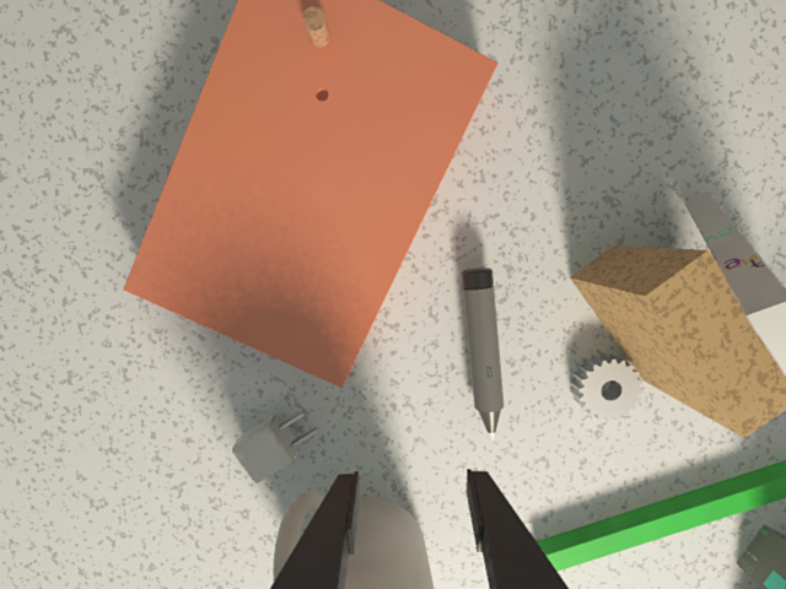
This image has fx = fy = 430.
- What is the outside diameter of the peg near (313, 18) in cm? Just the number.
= 1.0
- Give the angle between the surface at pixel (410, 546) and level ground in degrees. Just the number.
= 87
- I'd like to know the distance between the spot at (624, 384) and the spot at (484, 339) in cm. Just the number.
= 8.8
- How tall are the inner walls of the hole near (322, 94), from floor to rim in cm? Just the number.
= 0.4
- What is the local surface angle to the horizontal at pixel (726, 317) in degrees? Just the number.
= 0
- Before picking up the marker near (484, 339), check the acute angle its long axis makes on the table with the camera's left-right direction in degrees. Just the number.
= 83
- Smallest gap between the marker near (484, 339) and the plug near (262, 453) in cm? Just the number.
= 9.4
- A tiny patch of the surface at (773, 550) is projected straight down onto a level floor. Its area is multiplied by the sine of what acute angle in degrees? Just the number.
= 0
